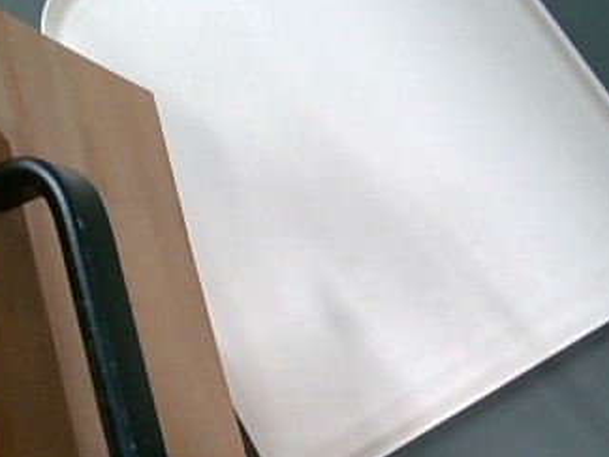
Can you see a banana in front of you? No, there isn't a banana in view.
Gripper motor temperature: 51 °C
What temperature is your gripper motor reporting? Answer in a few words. 51 °C
Less than 80 millimetres from the camera: is that where the spot at pixel 4,294 is? Write 1 for yes and 0 for no. 0
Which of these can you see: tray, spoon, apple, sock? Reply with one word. Tray
how far away is the black handle at 119,427 from the camera in this shot
Give it in mm. 155
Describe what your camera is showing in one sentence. A white tray with a raised rim rests on a dark grey surface, with a brown wooden-looking object and a curved black handle at the left.
Tell me how far into the scene the spot at pixel 220,31 sits, measured from the camera. Give it in mm. 470
